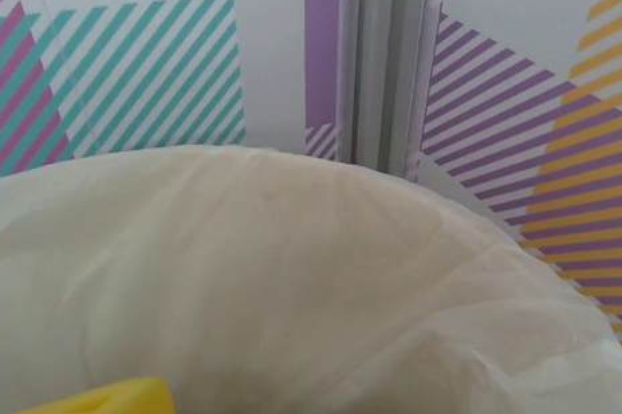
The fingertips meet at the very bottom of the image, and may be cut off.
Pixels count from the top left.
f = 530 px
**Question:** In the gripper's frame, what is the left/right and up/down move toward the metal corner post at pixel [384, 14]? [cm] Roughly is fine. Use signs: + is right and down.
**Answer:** (-1, -4)

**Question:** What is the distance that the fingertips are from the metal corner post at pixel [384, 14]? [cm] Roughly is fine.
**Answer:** 23

